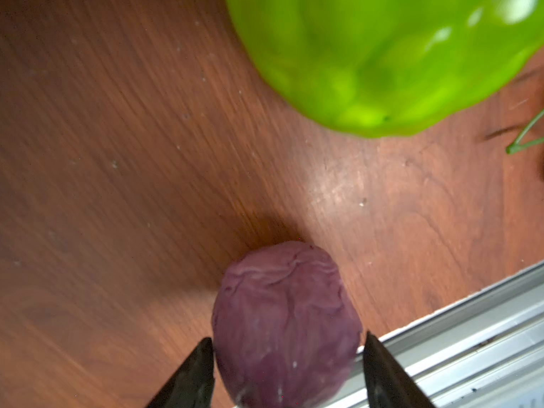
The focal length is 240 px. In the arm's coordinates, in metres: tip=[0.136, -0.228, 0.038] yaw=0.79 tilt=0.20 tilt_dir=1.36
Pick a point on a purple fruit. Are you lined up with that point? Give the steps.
Purple fruit: pixel (283, 313)
Spot straight below the gripper: (289, 346)
Gap right in the image: about -0.002 m
Gap up in the image: about 0.023 m
Image right, in the arm's axes = (cos(yaw), sin(yaw)) = (cos(0.79), sin(0.79)) = (0.704, 0.710)
Image up, in the arm's axes = (-sin(yaw), cos(yaw)) = (-0.710, 0.704)
Move = gap right * image right + gap up * image up = -0.002 * (0.704, 0.710) + 0.023 * (-0.710, 0.704) = (-0.018, 0.015) m
Goal = tip + move = (0.136, -0.228) + (-0.018, 0.015) = (0.118, -0.213) m
Distance to move = sqrt((-0.018)^2 + 0.015^2) = 0.023 m
Lined up (within 0.02 m)? 0.023 >= 0.02, so no
